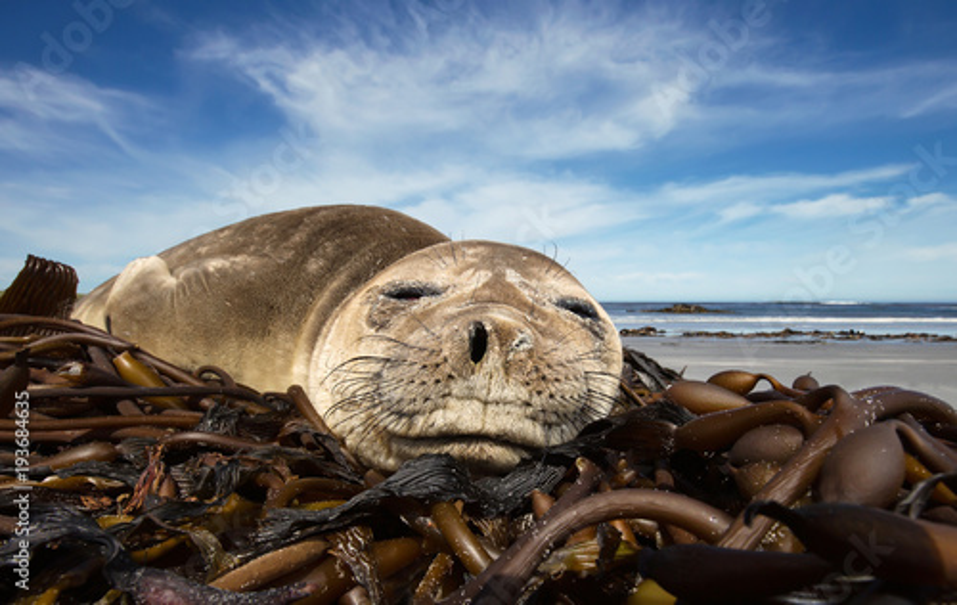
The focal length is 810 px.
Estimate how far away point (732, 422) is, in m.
0.574
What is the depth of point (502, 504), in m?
0.586
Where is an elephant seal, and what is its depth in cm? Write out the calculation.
Pixel: (379, 332)
Edges: (100, 286), (617, 378)
Size in pixels = sqrt((617 - 100)^2 + (378 - 286)^2) = 525 px
Actual size ≈ 55.0 cm
Distance from the camera = focal length * actual size / size in pixels = 810 * 55.0 / 525 = 84.9 cm
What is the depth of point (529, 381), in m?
0.666
